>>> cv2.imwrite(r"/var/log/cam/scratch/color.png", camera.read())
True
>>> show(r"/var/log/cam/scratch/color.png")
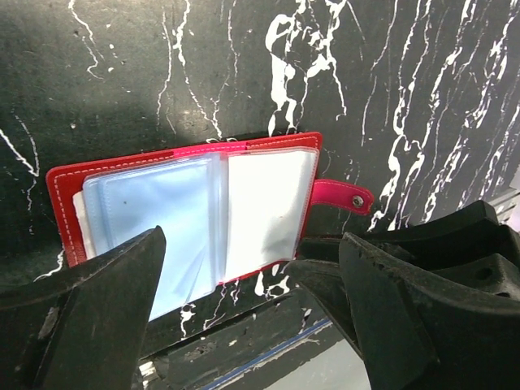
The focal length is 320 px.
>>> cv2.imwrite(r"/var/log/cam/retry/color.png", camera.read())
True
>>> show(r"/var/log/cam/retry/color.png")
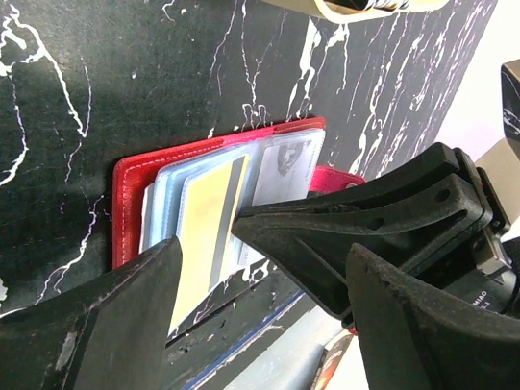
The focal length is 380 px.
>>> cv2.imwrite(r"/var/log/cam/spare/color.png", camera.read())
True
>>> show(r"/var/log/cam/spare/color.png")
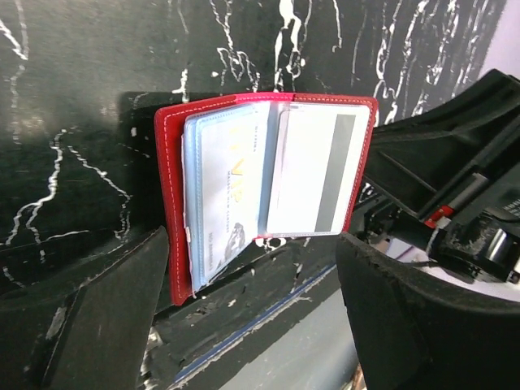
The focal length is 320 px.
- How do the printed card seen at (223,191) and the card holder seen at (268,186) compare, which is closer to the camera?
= printed card
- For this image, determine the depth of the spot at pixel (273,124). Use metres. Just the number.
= 0.188
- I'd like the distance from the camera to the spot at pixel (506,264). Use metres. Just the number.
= 0.356
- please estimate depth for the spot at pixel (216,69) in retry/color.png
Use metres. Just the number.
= 0.160
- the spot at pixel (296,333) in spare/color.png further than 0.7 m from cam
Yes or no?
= No.
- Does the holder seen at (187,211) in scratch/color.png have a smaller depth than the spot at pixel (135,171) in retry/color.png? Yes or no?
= No.
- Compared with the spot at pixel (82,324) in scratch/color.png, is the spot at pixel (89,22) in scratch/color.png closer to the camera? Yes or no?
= No.
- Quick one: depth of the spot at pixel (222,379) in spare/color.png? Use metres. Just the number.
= 0.283
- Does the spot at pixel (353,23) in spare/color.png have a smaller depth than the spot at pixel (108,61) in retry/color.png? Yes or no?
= No.
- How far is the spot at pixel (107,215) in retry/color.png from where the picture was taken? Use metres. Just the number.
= 0.149
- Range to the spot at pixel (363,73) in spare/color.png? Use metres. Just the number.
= 0.263
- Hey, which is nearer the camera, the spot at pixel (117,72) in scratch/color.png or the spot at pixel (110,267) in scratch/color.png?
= spot at pixel (110,267) in scratch/color.png
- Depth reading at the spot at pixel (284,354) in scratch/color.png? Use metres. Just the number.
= 0.323
